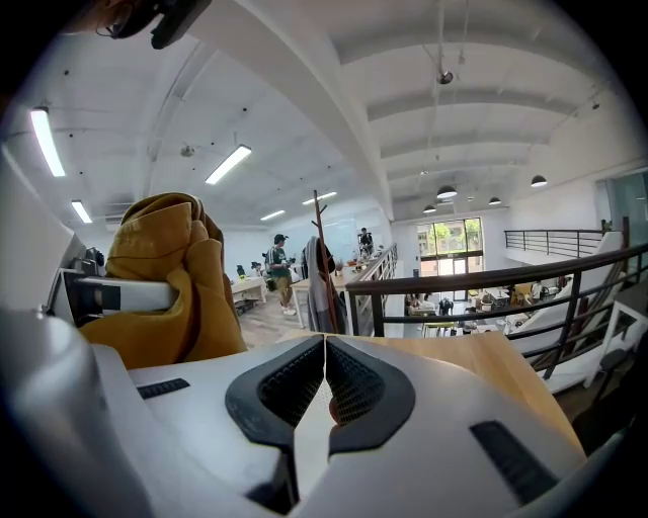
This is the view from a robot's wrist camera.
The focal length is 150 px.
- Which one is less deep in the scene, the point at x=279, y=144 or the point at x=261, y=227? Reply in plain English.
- That would be the point at x=279, y=144.
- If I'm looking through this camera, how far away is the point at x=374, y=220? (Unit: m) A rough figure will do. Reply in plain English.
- Roughly 5.1 m from the viewpoint.
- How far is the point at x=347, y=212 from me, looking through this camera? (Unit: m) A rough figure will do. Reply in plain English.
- The depth is 5.3 m.
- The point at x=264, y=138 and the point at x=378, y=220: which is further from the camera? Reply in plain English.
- Looks like the point at x=378, y=220.
